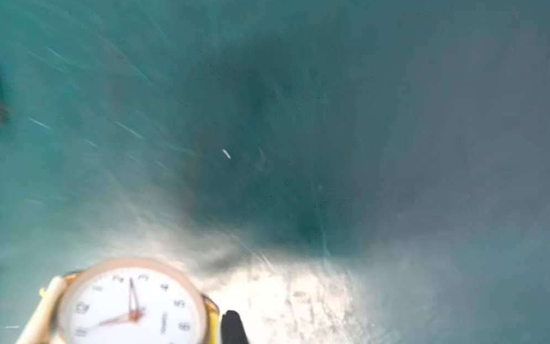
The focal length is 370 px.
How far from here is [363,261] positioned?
0.150 metres

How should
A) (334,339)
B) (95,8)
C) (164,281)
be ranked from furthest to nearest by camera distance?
(334,339) > (95,8) > (164,281)

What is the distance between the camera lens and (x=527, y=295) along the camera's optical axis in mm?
154

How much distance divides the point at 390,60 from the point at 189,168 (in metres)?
0.082

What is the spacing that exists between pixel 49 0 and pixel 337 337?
168 millimetres

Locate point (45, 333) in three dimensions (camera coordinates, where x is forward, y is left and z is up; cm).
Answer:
(6.8, 4.5, -2.9)

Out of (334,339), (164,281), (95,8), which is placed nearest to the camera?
(164,281)

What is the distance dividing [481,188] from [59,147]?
16.0cm

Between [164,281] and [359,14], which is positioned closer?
[164,281]

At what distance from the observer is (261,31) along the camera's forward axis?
0.136 meters

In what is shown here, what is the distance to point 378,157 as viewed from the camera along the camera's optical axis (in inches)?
5.71

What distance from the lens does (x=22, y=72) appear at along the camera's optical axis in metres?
0.134

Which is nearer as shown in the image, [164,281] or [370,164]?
[164,281]

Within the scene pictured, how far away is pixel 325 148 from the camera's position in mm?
144

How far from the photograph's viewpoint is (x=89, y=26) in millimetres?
133

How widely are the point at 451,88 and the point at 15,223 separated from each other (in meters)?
0.178

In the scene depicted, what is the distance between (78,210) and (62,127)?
0.033 m

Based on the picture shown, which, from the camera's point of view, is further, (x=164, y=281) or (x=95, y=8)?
(x=95, y=8)

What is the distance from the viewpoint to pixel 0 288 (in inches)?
5.76

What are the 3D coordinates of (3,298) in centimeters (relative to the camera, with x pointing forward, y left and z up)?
(14.7, 11.9, -5.2)

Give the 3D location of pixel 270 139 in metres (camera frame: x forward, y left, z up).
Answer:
(0.142, 0.003, 0.012)

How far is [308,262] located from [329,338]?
0.028 m

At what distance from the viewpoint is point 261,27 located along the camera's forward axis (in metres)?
0.136
